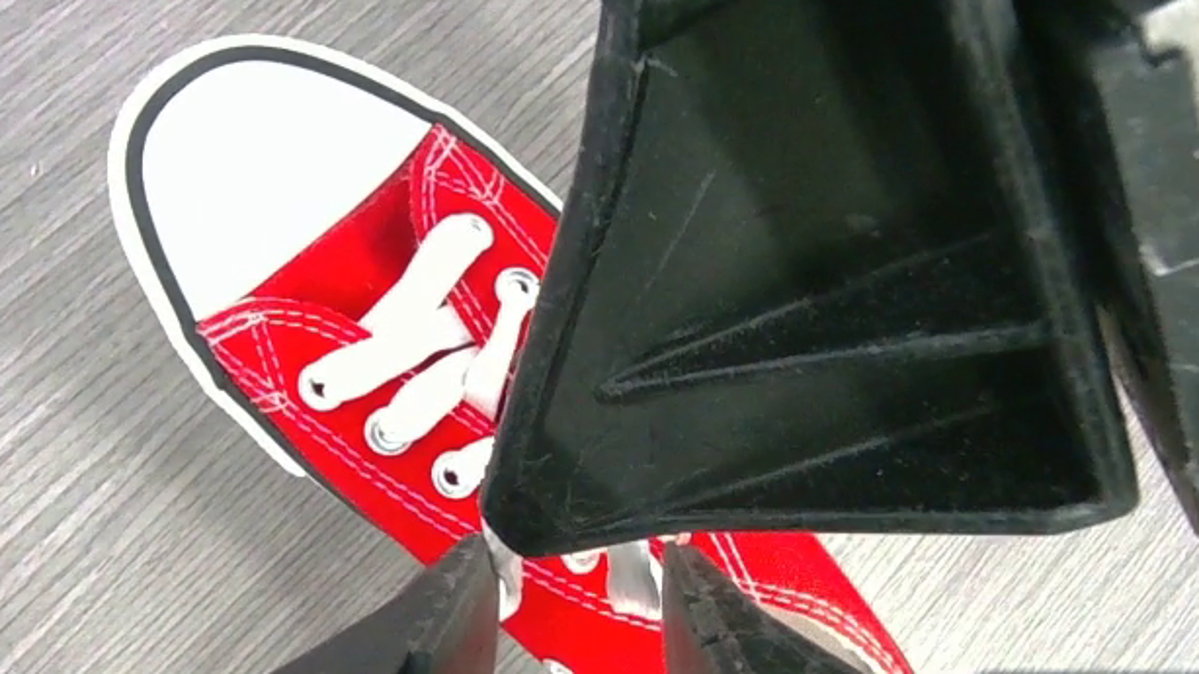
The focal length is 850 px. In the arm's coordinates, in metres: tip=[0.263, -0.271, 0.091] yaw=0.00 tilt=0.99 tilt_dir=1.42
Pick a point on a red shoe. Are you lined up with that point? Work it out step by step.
Red shoe: pixel (334, 225)
Going straight down, the gripper lands at: (573, 556)
Gap right in the picture ~ -0.045 m
Gap up in the picture ~ 0.068 m
Picture right, in the arm's axes = (cos(yaw), sin(yaw)) = (cos(0.00), sin(0.00)) = (1.000, 0.000)
Picture up, in the arm's axes = (-sin(yaw), cos(yaw)) = (0.000, 1.000)
Move = gap right * picture right + gap up * picture up = -0.045 * (1.000, 0.000) + 0.068 * (0.000, 1.000) = (-0.045, 0.068) m
Target = tip + move = (0.263, -0.271) + (-0.045, 0.068) = (0.218, -0.203) m
Distance to move = sqrt((-0.045)**2 + 0.068**2) = 0.082 m
Lined up (within 0.02 m)? 0.082 >= 0.02, so no
